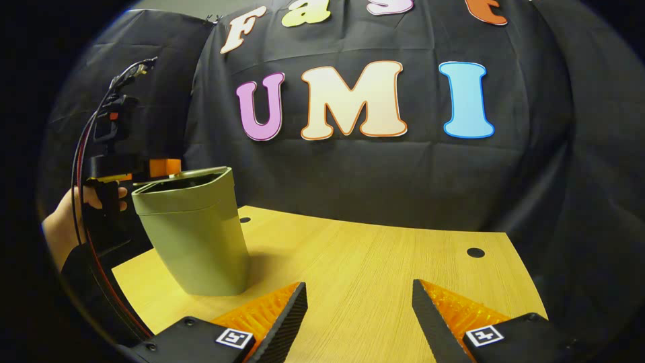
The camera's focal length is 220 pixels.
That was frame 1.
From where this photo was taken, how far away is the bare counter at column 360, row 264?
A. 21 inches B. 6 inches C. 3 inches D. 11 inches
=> A
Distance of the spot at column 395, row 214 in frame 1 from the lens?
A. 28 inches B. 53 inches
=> A
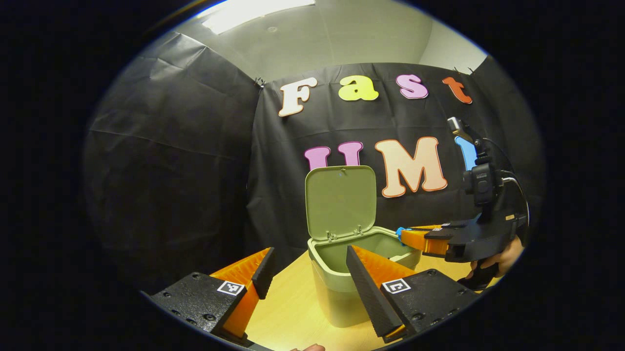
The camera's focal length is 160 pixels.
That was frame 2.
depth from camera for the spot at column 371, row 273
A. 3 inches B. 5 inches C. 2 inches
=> A
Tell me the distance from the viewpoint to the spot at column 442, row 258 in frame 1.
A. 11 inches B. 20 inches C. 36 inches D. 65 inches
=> B
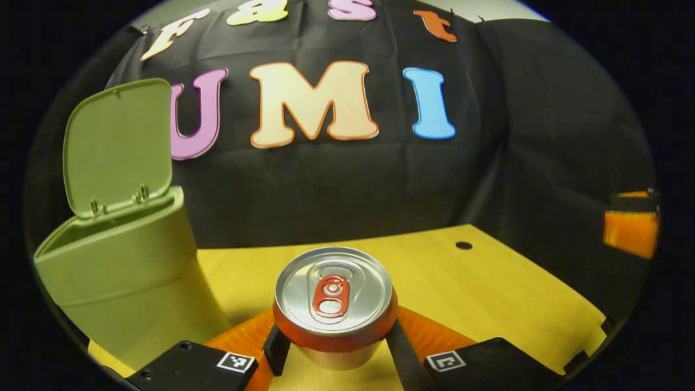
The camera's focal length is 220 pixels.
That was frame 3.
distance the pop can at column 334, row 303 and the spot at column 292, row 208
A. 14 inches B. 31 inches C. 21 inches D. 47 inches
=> C
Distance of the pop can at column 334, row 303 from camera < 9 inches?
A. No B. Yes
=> B
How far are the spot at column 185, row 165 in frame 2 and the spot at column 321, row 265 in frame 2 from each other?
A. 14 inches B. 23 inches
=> B
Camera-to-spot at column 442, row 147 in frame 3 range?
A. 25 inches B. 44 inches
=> A
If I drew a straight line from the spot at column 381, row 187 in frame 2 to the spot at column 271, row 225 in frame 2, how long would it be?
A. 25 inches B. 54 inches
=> A
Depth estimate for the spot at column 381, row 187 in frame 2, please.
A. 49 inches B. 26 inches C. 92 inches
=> B
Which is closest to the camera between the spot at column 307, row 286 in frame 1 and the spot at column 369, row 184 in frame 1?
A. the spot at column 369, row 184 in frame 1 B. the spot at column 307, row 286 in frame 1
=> B
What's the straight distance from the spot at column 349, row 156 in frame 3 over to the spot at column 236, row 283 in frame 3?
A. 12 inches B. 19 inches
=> B
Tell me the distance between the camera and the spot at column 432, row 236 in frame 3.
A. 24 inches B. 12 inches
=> A
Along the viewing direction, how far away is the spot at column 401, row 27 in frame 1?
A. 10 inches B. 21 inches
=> B
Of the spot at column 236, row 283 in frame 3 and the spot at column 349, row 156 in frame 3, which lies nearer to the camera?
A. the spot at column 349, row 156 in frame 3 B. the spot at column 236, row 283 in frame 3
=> B
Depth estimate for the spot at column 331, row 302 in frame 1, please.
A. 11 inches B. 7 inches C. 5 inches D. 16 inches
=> D
